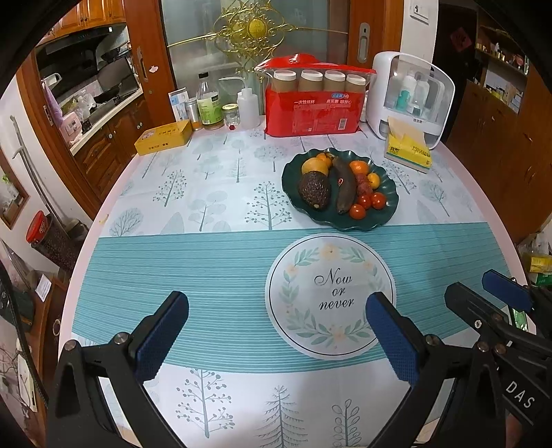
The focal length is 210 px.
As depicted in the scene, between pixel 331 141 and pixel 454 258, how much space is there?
1.425 ft

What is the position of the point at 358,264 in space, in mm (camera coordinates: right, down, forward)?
(134, 50, 320)

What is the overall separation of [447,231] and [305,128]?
17.64 inches

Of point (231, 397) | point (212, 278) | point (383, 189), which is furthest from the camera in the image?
point (383, 189)

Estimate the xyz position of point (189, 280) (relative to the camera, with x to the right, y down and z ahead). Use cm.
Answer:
(-13.6, 7.5, 31.3)

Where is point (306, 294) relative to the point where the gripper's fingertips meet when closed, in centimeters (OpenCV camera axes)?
(4.6, 5.3, 16.6)

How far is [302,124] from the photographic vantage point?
0.520 metres

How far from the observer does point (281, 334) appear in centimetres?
26.3

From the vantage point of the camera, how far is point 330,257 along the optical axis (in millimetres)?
330

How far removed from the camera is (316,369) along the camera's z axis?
232 mm

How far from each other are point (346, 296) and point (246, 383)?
18.7 centimetres

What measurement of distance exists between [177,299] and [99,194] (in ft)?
4.950

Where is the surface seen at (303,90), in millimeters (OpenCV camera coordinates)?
(73, -358, 439)

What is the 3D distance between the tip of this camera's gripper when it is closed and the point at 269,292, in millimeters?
178

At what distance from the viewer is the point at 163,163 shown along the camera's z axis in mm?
515

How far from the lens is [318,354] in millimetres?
244

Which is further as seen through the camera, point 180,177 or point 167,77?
point 167,77

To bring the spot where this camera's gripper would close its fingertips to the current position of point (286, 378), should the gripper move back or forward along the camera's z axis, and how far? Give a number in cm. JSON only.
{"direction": "forward", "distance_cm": 9.6}

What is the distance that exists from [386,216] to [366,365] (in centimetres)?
25.7

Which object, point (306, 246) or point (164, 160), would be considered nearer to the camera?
point (306, 246)

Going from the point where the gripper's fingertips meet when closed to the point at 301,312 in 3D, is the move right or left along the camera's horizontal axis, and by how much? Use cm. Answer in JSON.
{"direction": "right", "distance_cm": 3.8}

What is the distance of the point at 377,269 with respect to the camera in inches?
12.32

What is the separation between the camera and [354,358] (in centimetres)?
23.6

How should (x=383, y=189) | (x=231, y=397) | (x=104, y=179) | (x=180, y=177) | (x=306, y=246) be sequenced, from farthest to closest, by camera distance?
(x=104, y=179), (x=180, y=177), (x=383, y=189), (x=306, y=246), (x=231, y=397)

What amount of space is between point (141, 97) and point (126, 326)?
6.817 feet

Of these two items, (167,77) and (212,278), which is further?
(167,77)

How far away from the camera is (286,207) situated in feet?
1.296
